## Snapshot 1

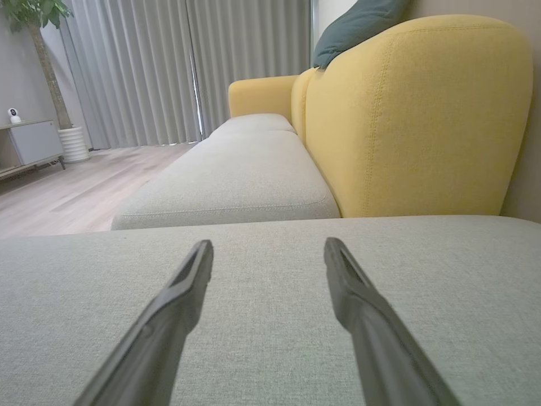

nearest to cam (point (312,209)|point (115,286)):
point (115,286)
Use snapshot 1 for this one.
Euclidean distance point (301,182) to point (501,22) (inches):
18
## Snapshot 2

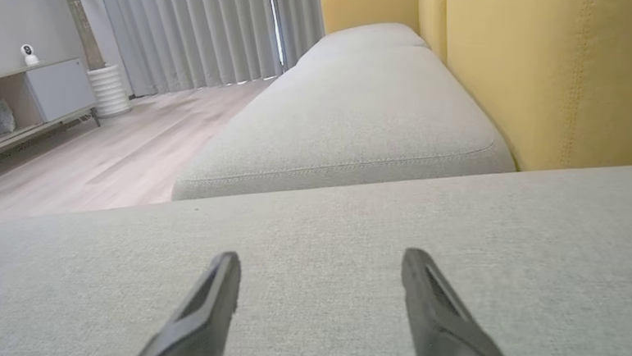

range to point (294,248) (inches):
12
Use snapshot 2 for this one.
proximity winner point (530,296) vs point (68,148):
point (530,296)
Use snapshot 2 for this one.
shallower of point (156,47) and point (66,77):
point (66,77)
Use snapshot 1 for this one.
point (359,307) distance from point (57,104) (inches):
155
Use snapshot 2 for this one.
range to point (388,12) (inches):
105
